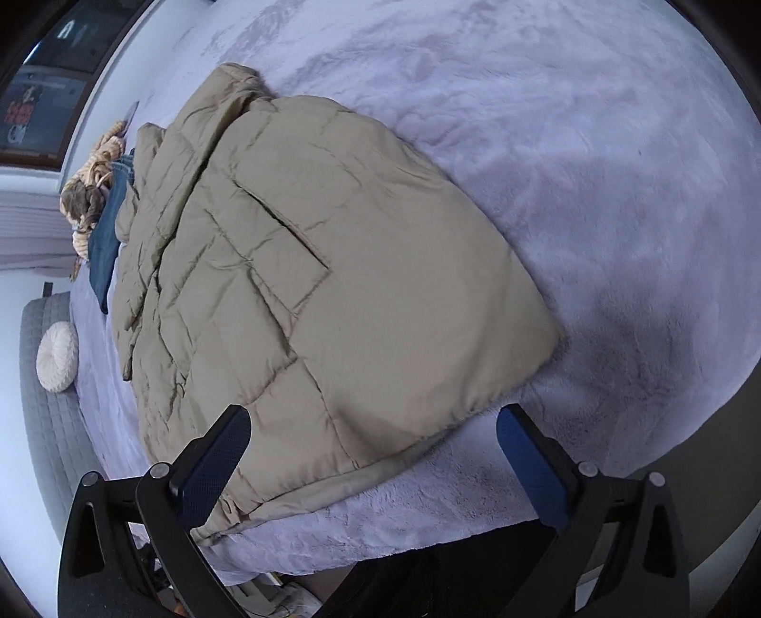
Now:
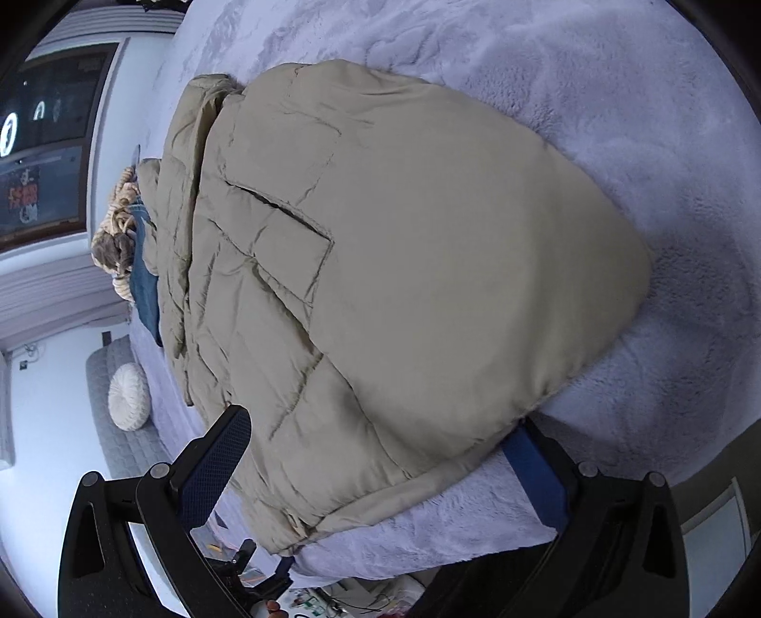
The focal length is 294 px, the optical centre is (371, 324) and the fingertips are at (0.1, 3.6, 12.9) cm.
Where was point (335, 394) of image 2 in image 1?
[303, 393]
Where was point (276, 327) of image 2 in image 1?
[259, 327]
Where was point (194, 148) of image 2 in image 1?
[210, 136]
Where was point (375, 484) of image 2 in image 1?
[325, 471]
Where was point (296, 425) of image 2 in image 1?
[256, 415]
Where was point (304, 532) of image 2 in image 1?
[237, 518]
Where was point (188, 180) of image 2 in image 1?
[193, 165]
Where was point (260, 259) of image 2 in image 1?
[257, 265]
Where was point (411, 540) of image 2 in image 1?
[344, 529]
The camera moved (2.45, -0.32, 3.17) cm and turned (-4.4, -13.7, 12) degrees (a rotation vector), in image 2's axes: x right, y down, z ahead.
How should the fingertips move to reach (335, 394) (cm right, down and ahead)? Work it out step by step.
In image 1: (303, 393)
Lens distortion: small
Without the rotation = (303, 393) rotated by (4.4, 13.7, -12) degrees = (387, 373)
Shift in x = 387 - 335 = 52 px
Pixels from centre = 387 - 371 = 16 px
Depth = (focal length * move right - pixels from centre * move ahead) / shift = (294 * 2.45 - 16 * 3.17) / 52 = (720.3 - 50.72) / 52 = 669.58 / 52 = 12.9 cm
Right of the camera = (x - centre x) * depth / focal length = (335 - 371) * 12.9 / 294 = -1.6 cm
Down from the camera = (y - centre y) * depth / focal length = (394 - 324) * 12.9 / 294 = 3.1 cm
From the fingertips = (right, down, depth) - fingertips = (-1.6, 3.1, 12.9) - (0.1, 3.6, 12.9) = (-1.7, -0.5, 0.0) cm
Is that point where the fingertips would close? yes
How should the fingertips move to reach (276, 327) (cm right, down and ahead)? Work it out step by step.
In image 1: (259, 327)
Lens distortion: small
Without the rotation = (259, 327) rotated by (4.4, 13.7, -12) degrees = (334, 320)
Shift in x = 334 - 276 = 58 px
Pixels from centre = 334 - 371 = -37 px
Depth = (focal length * move right - pixels from centre * move ahead) / shift = (294 * 2.45 - (-37) * 3.17) / 58 = (720.3 - (-117.29)) / 58 = 837.59 / 58 = 14.4 cm
Right of the camera ~ -4.8 cm
Down from the camera ~ 0.2 cm
From the fingertips = (right, down, depth) - fingertips = (-4.8, 0.2, 14.4) - (0.1, 3.6, 12.9) = (-4.9, -3.4, 1.5) cm
Is that point where the fingertips would close? no
